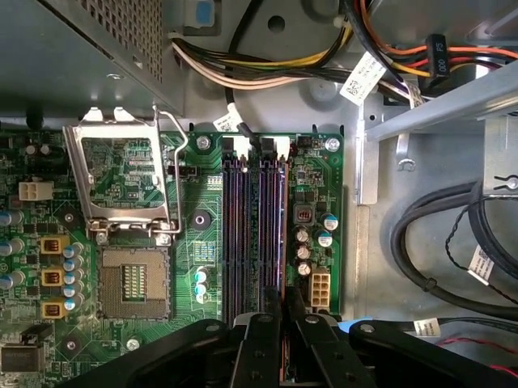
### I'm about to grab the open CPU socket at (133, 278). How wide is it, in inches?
Something like 1.6 in.

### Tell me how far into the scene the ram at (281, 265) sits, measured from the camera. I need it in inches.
6.7 in or so.

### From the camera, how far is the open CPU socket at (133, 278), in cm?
It's roughly 18.2 cm from the lens.

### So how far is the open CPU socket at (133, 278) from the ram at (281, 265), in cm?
Estimated: 8.5 cm.

